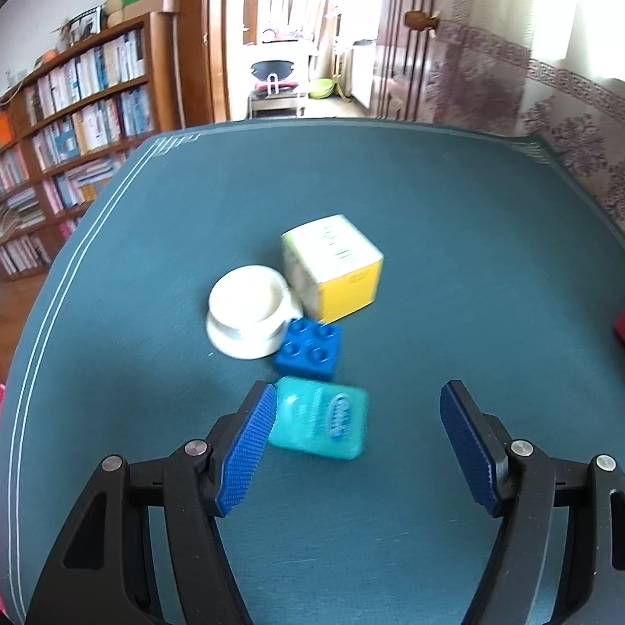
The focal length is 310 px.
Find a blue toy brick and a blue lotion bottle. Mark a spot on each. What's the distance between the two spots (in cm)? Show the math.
Blue toy brick: at (309, 352), depth ≈ 16.6 cm
Blue lotion bottle: at (320, 418), depth ≈ 14.7 cm
Offset across the image ≈ 3.2 cm
Depth offset = 16.6 − 14.7 = 1.9 cm
Distance = √(offset across the image² + depth offset²) = √(3.2² + 1.9²) = 3.7 cm
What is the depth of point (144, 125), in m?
0.851
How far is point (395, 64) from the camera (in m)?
0.778
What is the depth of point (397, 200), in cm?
30.4
